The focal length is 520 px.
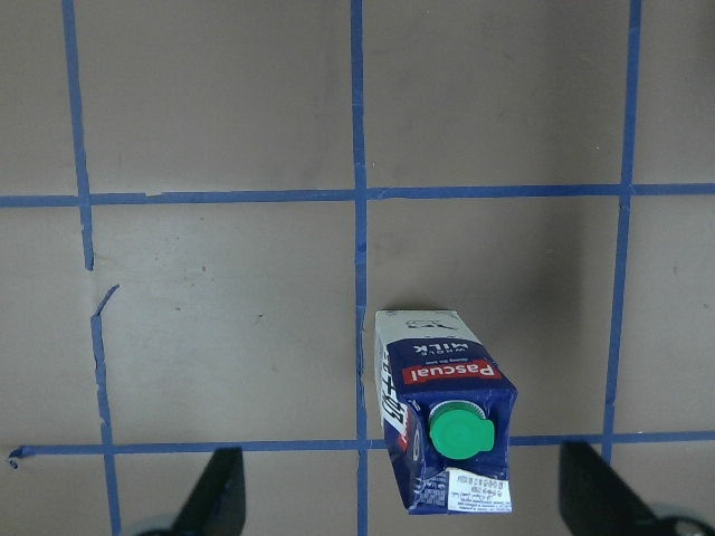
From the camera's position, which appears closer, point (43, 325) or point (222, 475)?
point (222, 475)

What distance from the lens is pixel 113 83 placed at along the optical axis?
0.444 metres

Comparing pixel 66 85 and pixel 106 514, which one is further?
pixel 106 514

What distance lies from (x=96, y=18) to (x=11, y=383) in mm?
341

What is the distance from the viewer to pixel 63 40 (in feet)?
1.434

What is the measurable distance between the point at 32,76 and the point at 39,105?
0.024 metres

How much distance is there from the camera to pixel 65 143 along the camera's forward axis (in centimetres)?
45.1

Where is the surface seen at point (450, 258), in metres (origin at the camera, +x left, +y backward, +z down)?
(-0.083, -0.473, -0.009)

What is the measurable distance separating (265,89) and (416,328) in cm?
24.0

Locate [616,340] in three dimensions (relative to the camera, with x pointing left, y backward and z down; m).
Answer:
(-0.240, -0.487, 0.068)

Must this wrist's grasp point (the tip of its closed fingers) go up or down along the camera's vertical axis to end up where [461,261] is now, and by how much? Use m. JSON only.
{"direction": "up", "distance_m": 0.063}

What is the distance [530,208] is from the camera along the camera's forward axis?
0.466 m

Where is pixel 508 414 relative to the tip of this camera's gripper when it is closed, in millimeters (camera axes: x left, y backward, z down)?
(-74, -138, 27)

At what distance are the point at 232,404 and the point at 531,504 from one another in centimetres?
30.9

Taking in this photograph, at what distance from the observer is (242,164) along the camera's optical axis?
0.456m

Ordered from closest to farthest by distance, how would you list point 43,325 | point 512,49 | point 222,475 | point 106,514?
point 222,475
point 512,49
point 43,325
point 106,514

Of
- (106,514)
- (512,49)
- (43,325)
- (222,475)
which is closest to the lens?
(222,475)

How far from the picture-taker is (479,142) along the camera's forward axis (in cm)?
45.5

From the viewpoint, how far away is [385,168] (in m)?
0.458

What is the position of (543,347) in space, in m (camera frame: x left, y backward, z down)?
(-0.172, -0.488, 0.075)

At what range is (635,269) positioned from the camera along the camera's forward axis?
1.562 ft

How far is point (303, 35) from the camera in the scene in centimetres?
43.9

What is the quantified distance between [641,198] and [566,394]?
194 millimetres

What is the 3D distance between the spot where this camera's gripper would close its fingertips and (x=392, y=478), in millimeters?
379

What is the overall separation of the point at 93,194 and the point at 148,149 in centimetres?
6.5

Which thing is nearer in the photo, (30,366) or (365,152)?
(365,152)

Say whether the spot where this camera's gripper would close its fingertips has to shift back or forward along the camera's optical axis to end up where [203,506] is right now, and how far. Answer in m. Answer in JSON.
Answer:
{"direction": "back", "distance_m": 0.046}
